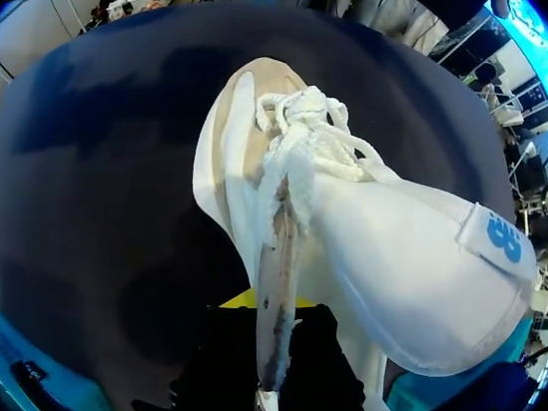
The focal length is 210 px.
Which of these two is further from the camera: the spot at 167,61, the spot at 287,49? the spot at 287,49
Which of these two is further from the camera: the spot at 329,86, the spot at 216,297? the spot at 329,86
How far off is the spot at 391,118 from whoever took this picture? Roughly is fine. 249 mm
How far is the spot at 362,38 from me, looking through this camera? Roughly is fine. 280 mm
